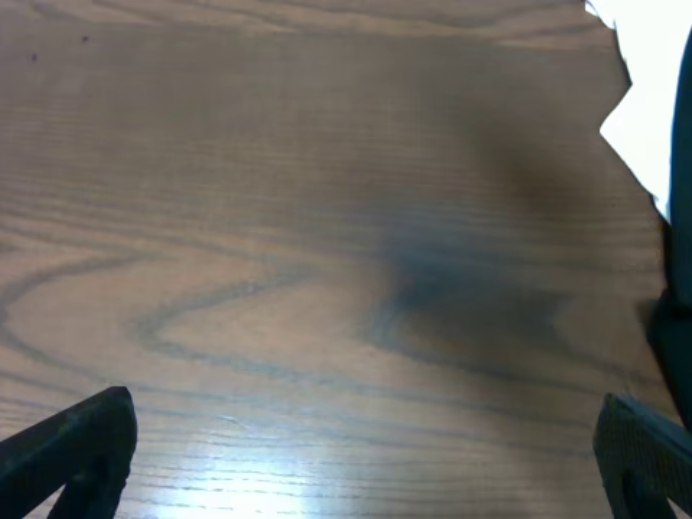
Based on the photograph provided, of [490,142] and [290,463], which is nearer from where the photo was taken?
[290,463]

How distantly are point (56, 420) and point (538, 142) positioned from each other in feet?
1.01

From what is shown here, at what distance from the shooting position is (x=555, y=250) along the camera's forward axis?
11.32 inches

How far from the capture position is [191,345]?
0.929 ft

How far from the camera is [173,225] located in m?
0.30

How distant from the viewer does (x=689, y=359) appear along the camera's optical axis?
0.24 m

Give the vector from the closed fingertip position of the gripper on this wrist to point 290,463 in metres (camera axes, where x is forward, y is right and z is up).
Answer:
(0.167, -0.034, -0.079)

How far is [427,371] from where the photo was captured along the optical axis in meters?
0.27

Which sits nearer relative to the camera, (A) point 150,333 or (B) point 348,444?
(B) point 348,444

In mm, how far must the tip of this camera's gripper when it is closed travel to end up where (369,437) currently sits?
181

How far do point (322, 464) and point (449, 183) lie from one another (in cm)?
18.7

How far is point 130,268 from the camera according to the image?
0.30m

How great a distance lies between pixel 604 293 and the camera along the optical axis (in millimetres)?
278

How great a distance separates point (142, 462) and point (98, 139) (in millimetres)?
212

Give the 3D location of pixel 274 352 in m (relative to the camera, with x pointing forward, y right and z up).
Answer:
(0.279, -0.042, -0.055)

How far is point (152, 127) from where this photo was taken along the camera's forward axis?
1.070ft

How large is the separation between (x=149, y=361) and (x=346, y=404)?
0.12 meters

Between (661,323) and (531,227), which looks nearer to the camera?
(661,323)

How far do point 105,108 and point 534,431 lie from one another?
34.9cm

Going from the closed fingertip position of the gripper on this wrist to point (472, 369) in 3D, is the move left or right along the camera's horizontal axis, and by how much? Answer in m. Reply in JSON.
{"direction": "right", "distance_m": 0.070}

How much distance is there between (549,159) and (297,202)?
0.556 feet

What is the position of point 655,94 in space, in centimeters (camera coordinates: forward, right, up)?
(29.2, 20.0, 10.7)

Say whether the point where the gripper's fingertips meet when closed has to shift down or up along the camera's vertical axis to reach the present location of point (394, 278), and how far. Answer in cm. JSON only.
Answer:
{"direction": "up", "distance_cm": 2.2}

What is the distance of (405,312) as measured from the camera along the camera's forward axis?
28.2cm

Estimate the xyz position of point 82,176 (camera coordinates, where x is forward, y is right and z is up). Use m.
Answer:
(0.318, -0.176, 0.056)
